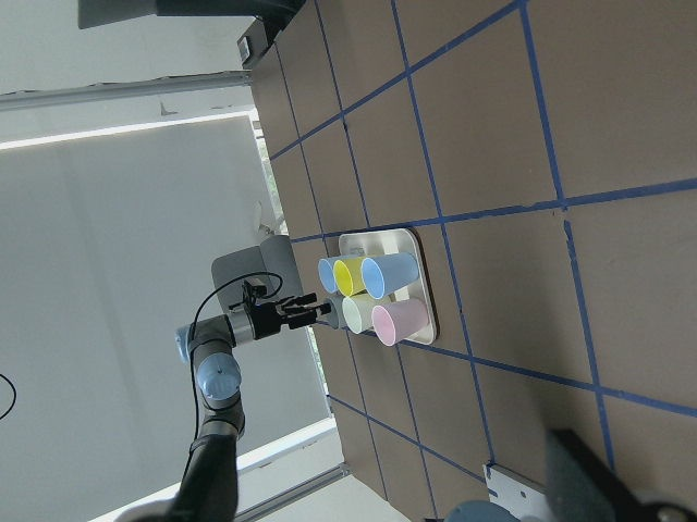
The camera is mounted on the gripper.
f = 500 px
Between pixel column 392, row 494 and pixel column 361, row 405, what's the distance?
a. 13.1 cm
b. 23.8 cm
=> b
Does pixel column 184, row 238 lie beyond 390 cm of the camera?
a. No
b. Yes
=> a
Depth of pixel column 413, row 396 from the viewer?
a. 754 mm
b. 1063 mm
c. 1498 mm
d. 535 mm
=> b
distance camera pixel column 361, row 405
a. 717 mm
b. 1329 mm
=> b
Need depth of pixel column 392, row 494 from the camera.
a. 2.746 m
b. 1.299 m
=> b
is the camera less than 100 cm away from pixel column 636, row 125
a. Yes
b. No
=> a
